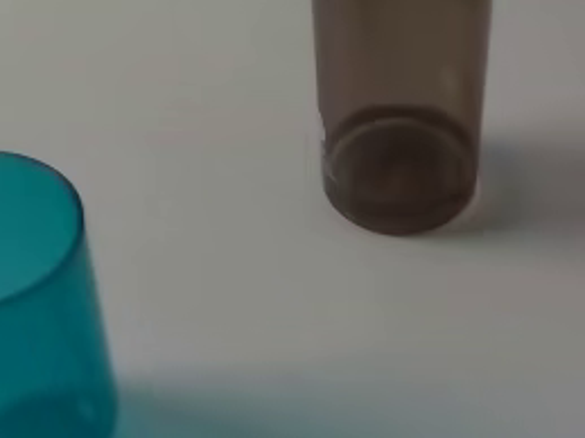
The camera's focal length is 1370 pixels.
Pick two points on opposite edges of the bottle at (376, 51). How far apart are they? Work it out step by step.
Physical size ~ 5.8 cm
Edge pixels: (317, 51), (486, 51)
Apparent size = 486 - 317 = 169 px
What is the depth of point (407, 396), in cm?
47.7
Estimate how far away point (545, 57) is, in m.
0.592
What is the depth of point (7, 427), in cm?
42.5
